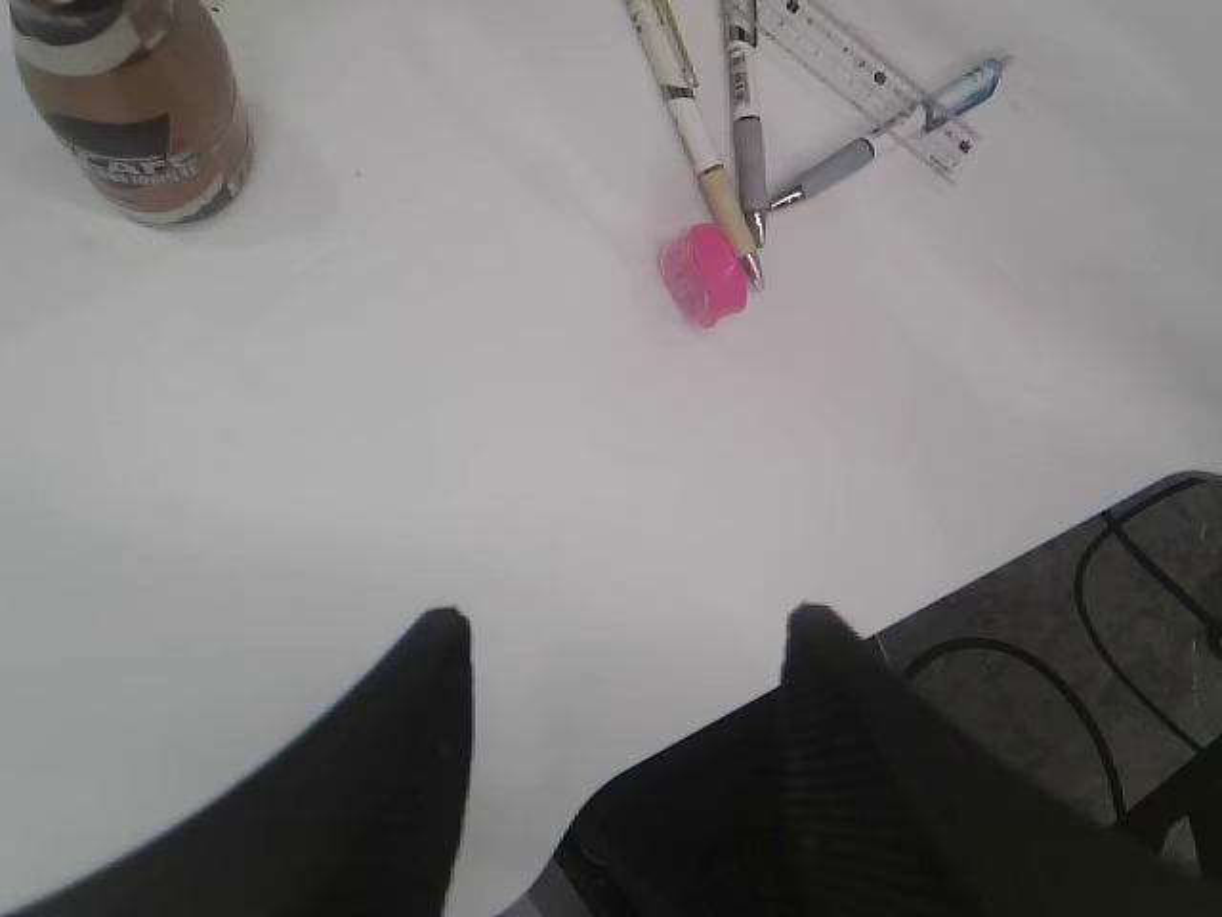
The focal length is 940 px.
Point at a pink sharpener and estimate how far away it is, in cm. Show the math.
Pixel: (701, 272)
Edges: (682, 234), (725, 315)
Size in pixels = sqrt((725 - 682)^2 + (315 - 234)^2) = 92 px
Actual size ≈ 3.6 cm
Distance = focal length * actual size / size in pixels = 940 * 3.6 / 92 = 36.8 cm
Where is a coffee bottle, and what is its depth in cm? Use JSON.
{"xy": [128, 77], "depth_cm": 25.2}
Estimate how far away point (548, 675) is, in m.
0.37
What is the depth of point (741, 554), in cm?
39.1
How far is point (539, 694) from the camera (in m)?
0.36
